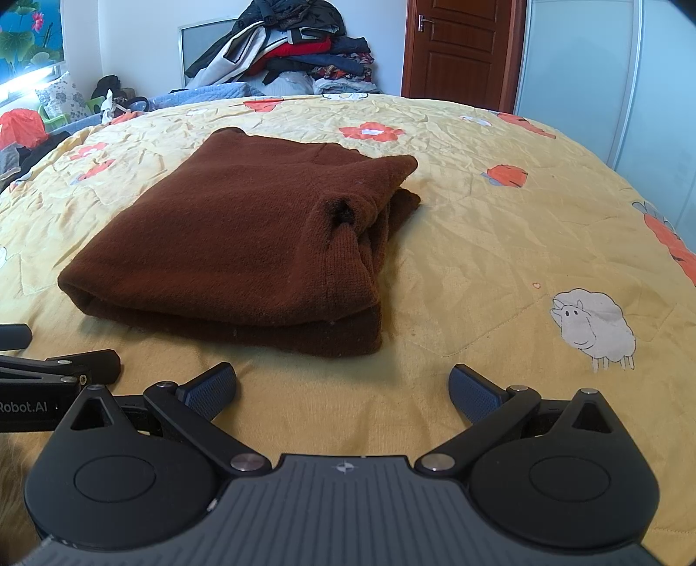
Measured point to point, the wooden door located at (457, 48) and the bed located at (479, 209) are eight feet apart.
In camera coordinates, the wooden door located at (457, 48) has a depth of six feet.
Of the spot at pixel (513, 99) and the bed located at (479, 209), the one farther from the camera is the spot at pixel (513, 99).
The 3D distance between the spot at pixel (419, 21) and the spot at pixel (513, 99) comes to four feet.
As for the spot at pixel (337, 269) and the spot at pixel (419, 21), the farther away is the spot at pixel (419, 21).
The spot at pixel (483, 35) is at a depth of six feet.
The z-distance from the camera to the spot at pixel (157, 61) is six feet.
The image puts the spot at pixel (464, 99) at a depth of seven feet.
